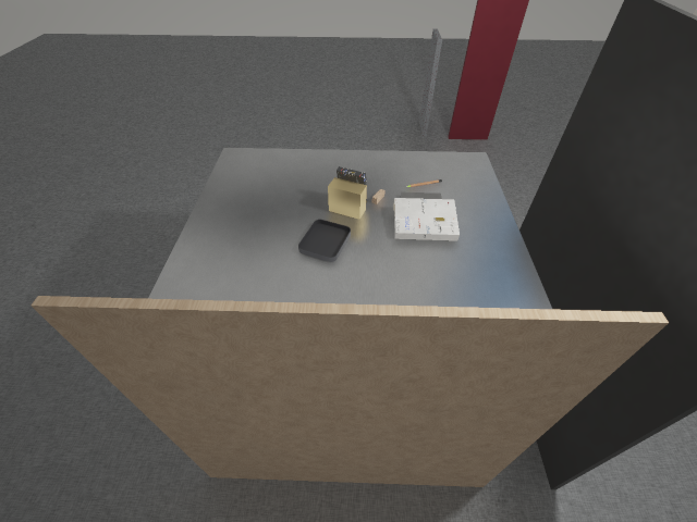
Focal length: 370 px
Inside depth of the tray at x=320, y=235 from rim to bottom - 0.015 m
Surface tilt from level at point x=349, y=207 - 90°
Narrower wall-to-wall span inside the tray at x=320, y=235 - 0.109 m
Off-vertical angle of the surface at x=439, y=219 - 81°
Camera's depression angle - 47°
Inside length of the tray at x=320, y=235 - 0.130 m
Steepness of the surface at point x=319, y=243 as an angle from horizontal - 0°
